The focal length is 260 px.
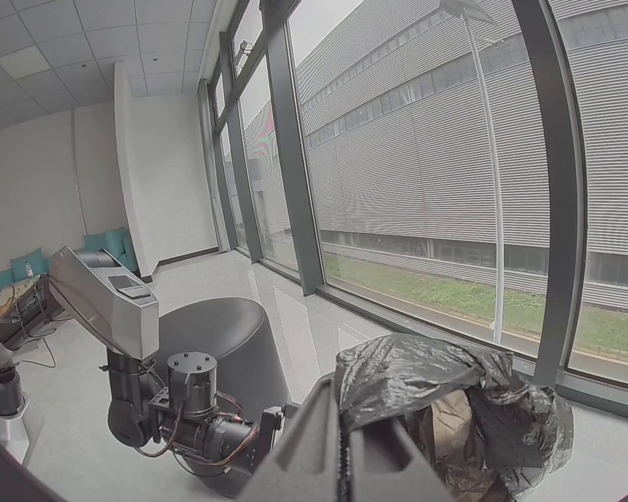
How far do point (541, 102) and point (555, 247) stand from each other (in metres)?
0.330

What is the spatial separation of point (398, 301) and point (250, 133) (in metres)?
2.113

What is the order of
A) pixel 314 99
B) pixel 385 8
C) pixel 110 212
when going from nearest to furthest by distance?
pixel 385 8, pixel 314 99, pixel 110 212

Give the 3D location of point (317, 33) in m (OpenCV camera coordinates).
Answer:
(-0.006, -1.167, 1.121)

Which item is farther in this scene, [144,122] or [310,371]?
[144,122]

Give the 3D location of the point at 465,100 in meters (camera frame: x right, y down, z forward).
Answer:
(0.447, -0.450, 0.614)

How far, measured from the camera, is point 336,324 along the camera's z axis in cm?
133.4

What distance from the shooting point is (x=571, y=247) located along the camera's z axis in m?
0.393

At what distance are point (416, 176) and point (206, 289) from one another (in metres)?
2.033

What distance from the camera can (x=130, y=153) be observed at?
9.672ft

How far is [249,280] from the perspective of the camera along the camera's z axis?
7.662ft

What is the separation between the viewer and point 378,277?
4.051 feet

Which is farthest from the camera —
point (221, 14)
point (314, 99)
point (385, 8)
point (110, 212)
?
point (110, 212)

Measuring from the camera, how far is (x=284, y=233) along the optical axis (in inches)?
86.23

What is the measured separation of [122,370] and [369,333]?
3.593 ft

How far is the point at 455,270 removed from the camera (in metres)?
0.835

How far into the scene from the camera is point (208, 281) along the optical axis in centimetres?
250.0

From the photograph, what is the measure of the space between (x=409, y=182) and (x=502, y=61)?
518 millimetres

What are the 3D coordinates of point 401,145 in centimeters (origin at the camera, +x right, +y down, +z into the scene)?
(32.5, -39.8, 88.8)

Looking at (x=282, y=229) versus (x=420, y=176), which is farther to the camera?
(x=282, y=229)

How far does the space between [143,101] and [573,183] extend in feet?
15.999

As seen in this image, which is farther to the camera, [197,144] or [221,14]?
[197,144]

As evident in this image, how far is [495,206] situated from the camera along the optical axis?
0.642 m
